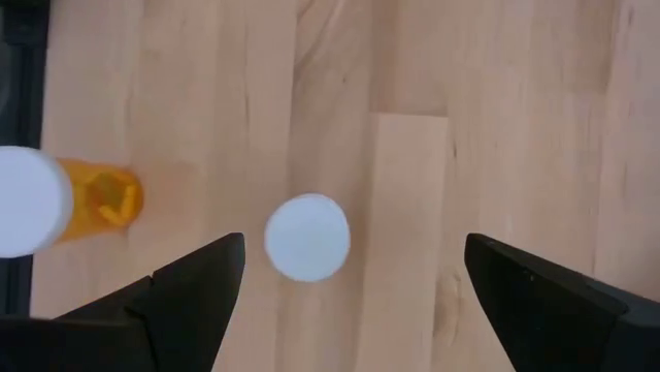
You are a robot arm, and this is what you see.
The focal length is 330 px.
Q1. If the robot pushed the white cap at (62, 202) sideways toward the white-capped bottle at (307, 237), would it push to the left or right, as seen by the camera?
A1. Right.

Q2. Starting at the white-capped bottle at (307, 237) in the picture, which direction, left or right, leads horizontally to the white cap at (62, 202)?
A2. Left.

